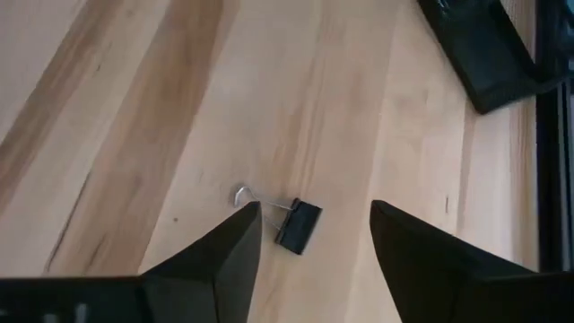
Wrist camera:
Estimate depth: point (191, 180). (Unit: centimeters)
17.9 cm.
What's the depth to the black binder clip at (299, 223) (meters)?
0.184 m.
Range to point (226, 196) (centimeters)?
18.4 cm.
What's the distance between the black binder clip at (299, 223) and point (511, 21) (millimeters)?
330 mm.
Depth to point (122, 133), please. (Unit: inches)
6.7 in.
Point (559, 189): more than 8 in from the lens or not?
Yes.
